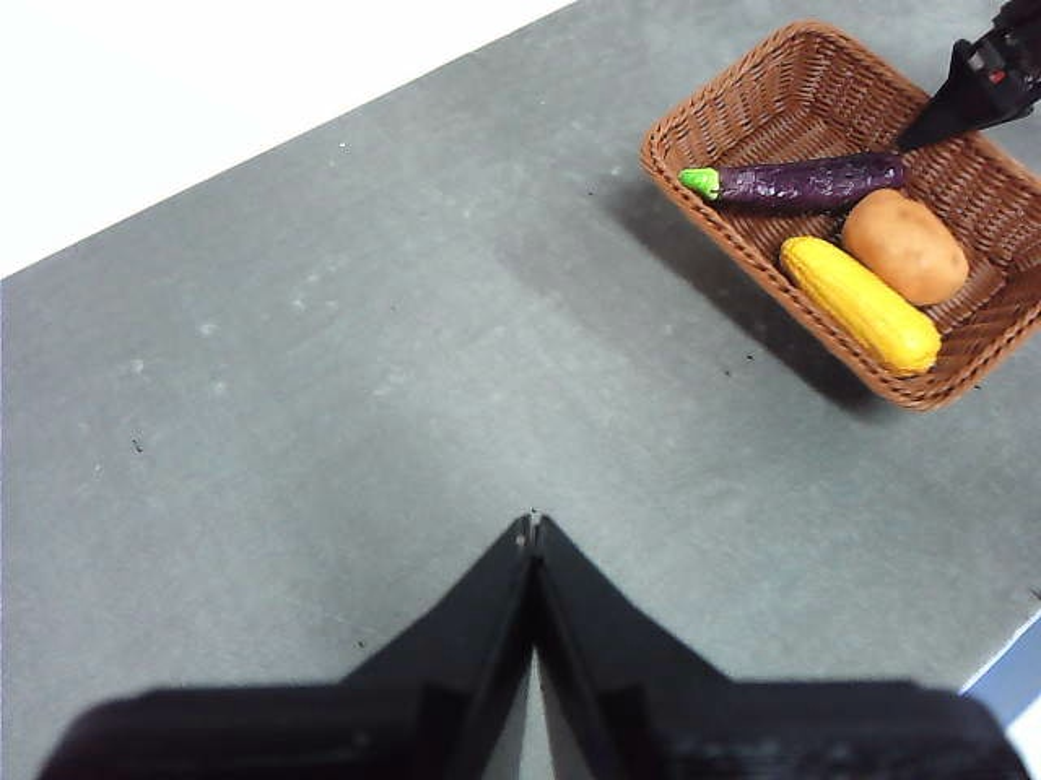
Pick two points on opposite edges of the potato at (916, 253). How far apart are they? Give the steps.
Physical size ~ 9.4 cm
Opposite edges: (858, 205), (958, 287)
Apparent size = sqrt((958 - 858)**2 + (287 - 205)**2) = 129 px
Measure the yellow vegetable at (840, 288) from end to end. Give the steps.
Physical size ~ 13.4 cm
Opposite edges: (784, 242), (933, 363)
Apparent size = sqrt((933 - 784)**2 + (363 - 242)**2) = 192 px
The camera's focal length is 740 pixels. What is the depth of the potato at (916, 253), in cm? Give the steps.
Distance from the camera = focal length * physical size / apparent size = 740 * 9.4 / 129 = 53.9 cm
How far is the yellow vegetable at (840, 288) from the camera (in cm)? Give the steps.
Distance from the camera = focal length * physical size / apparent size = 740 * 13.4 / 192 = 51.6 cm
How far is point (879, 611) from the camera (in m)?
0.469
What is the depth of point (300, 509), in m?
0.551
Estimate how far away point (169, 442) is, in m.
0.597
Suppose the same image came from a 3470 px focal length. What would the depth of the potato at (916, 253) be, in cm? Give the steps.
Distance from the camera = focal length * physical size / apparent size = 3470 * 9.4 / 129 = 252.9 cm
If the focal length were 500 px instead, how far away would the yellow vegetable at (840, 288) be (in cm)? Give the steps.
Distance from the camera = focal length * physical size / apparent size = 500 * 13.4 / 192 = 34.9 cm
